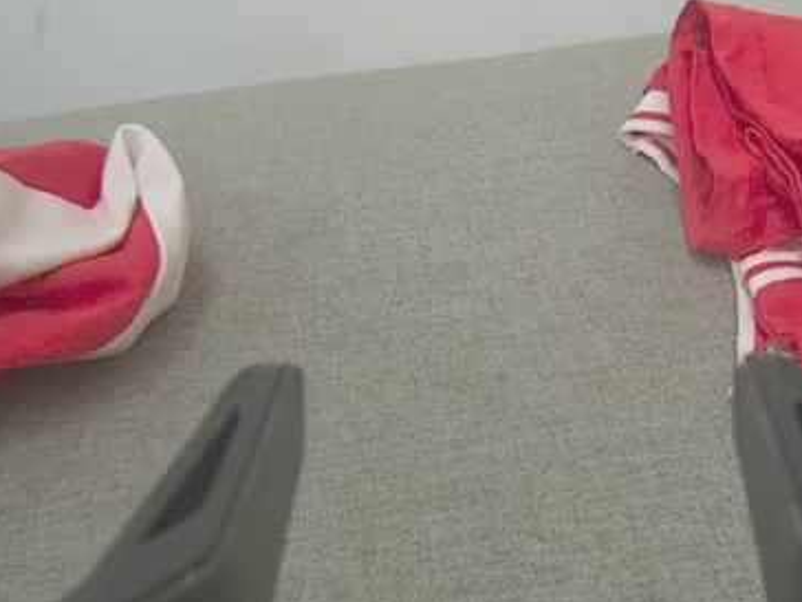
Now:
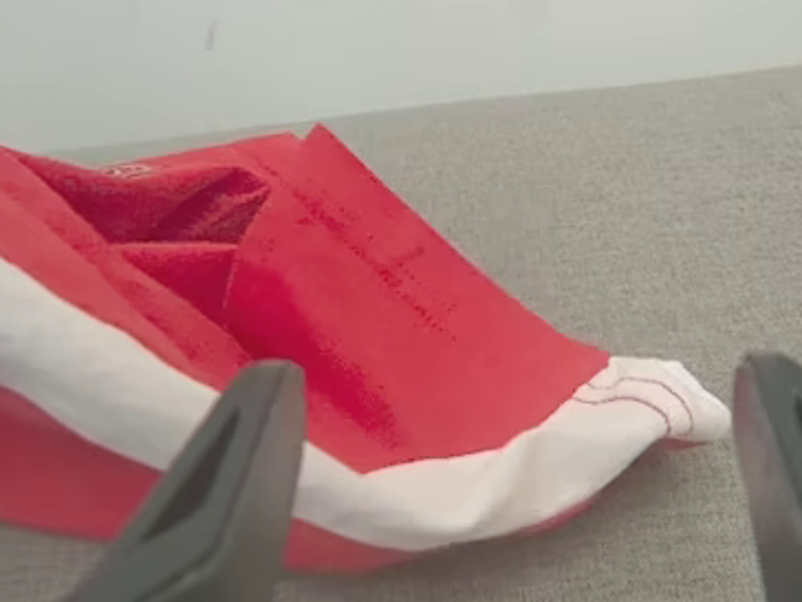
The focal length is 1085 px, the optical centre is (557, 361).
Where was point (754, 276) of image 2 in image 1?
[542, 228]
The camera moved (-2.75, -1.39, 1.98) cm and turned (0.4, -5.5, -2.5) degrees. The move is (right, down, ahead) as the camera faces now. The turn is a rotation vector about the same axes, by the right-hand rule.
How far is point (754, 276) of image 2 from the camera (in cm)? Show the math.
In image 1: (542, 228)
Lens distortion: small
Corrected for the turn = (542, 228) rotated by (-0.4, 5.5, 2.5) degrees = (652, 237)
Parallax in x = 652 - 754 = -102 px
Pixels from centre = 652 - 557 = 95 px
Depth = (focal length · move right - pixels from centre · move ahead) / parallax = (1085 · (-2.75) - 95 · 1.98) / (-102) = (-2983.75 - 188.1) / (-102) = -3171.85 / (-102) = 31.1 cm
